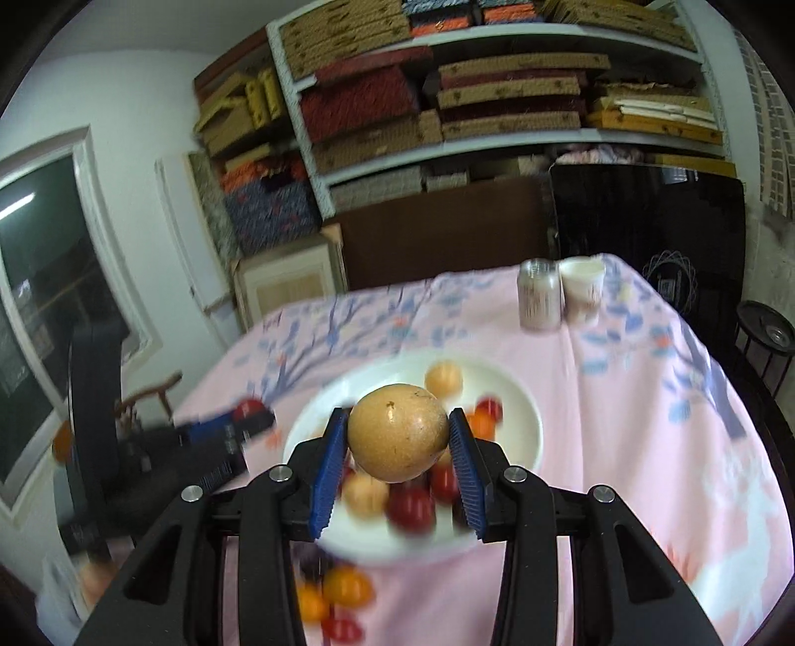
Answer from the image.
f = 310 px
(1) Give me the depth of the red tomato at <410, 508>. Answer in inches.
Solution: 7.9 in
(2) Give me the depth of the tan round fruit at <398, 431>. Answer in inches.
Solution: 3.9 in
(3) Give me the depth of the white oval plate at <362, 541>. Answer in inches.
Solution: 8.3 in
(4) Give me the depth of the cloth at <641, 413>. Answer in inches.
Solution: 9.1 in
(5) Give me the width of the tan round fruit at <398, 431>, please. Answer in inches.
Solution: 1.5 in
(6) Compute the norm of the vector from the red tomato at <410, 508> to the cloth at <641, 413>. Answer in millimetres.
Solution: 242 mm
